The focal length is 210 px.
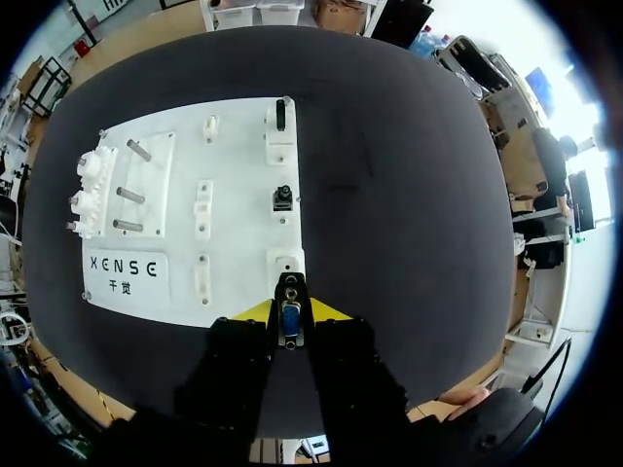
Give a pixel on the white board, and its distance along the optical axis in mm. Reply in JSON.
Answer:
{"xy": [238, 233], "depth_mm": 188}

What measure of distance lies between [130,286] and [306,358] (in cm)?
20.9

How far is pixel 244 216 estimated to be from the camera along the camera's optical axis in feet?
0.624

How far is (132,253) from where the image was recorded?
168mm

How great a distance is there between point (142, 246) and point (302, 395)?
24.6 centimetres

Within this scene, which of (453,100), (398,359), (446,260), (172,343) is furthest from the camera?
(453,100)

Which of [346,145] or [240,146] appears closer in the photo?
[240,146]

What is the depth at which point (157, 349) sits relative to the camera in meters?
0.165

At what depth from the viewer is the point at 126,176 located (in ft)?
0.575

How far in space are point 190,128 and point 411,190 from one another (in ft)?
0.896

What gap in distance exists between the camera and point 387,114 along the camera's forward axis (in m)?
0.235

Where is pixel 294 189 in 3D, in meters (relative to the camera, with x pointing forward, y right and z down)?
(0.198, -0.005, -0.037)

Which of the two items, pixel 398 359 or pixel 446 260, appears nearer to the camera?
pixel 398 359

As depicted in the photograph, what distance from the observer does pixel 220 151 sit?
194 millimetres

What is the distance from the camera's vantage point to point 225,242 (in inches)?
7.29

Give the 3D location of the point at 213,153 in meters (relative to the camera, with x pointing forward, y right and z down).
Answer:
(0.193, -0.090, -0.078)

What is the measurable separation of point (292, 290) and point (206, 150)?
173mm

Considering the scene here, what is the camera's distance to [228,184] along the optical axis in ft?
0.628
